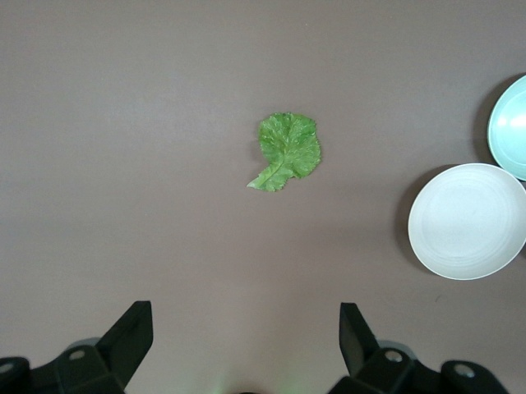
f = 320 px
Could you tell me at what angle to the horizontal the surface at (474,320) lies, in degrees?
0 deg
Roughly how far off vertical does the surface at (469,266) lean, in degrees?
62 deg
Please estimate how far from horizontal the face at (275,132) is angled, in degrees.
5 deg
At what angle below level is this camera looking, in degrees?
80 deg
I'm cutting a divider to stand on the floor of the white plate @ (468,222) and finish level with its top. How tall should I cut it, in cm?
1.8 cm
